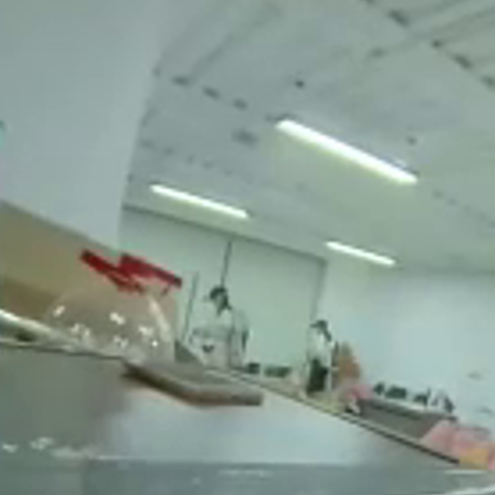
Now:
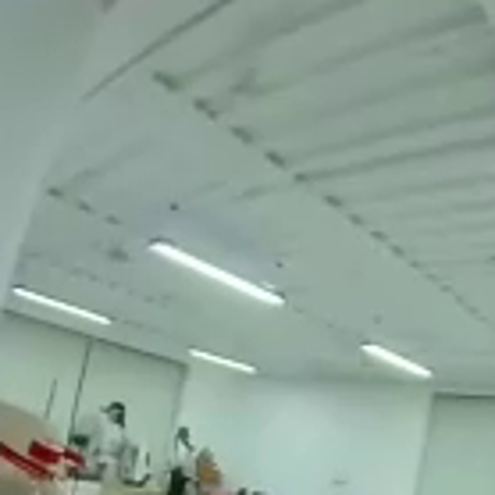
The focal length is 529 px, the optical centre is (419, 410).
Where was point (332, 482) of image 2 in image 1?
[469, 375]
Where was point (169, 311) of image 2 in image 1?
[304, 202]
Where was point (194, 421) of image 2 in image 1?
[332, 315]
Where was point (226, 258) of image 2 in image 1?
[356, 140]
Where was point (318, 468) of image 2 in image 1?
[455, 361]
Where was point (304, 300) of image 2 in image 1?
[440, 182]
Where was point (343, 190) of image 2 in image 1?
[473, 48]
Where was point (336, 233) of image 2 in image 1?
[468, 102]
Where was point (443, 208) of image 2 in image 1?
out of view
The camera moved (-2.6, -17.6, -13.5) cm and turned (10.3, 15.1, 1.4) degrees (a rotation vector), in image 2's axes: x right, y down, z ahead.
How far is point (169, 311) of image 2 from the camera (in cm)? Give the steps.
Same point in image 1: (304, 202)
Lens distortion: too large to triangulate
Estimated depth ≈ 524.5 cm
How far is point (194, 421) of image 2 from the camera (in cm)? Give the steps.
Same point in image 1: (332, 315)
Lens distortion: too large to triangulate
Estimated depth ≈ 620.3 cm
